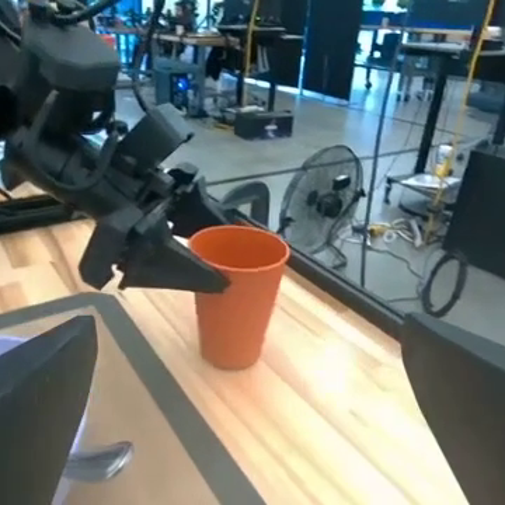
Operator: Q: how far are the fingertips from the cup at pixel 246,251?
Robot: 301 millimetres
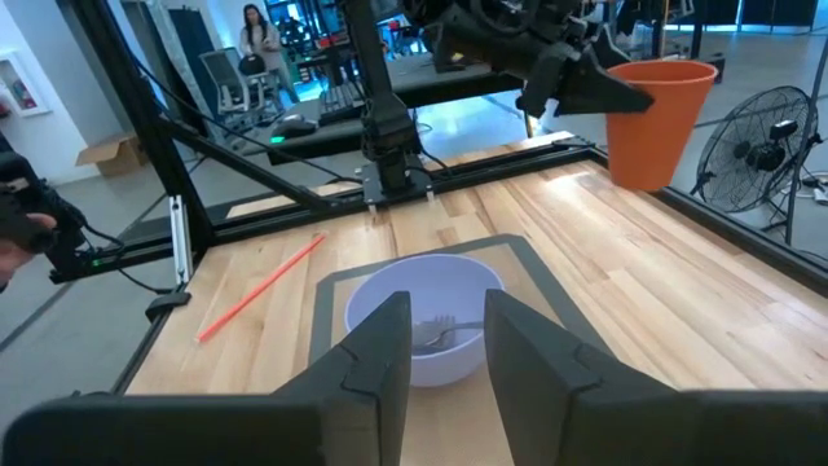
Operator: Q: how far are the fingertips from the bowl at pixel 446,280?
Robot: 341 millimetres
